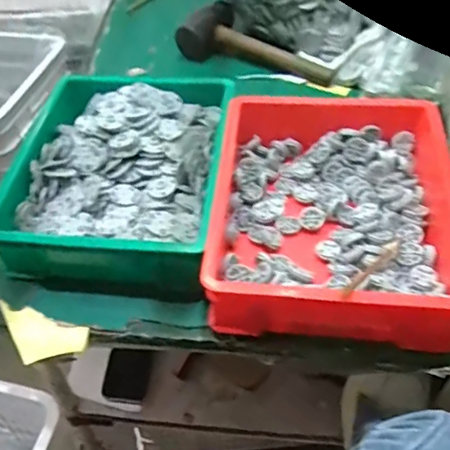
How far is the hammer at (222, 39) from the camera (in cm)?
99.4
